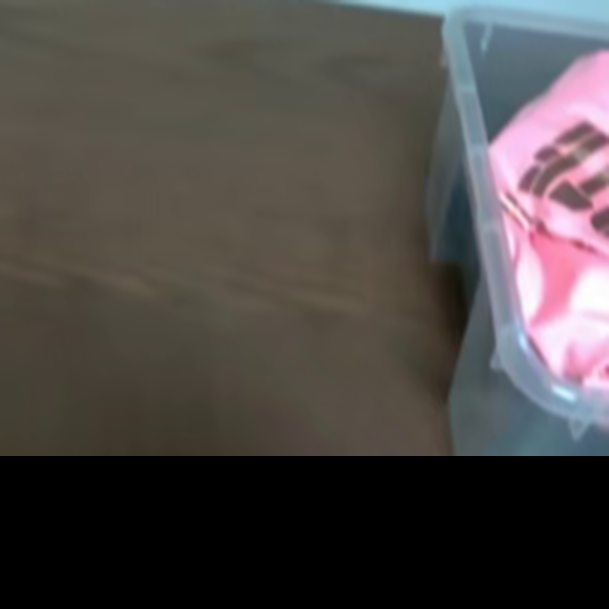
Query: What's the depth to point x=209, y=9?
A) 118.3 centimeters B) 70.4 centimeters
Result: B) 70.4 centimeters
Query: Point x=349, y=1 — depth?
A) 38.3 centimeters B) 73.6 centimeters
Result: B) 73.6 centimeters
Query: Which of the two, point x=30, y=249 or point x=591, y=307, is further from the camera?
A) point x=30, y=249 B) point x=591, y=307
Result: A) point x=30, y=249
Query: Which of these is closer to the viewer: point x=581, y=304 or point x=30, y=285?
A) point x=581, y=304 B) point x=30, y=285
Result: A) point x=581, y=304
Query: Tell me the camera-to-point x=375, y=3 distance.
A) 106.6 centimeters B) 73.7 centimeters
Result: B) 73.7 centimeters
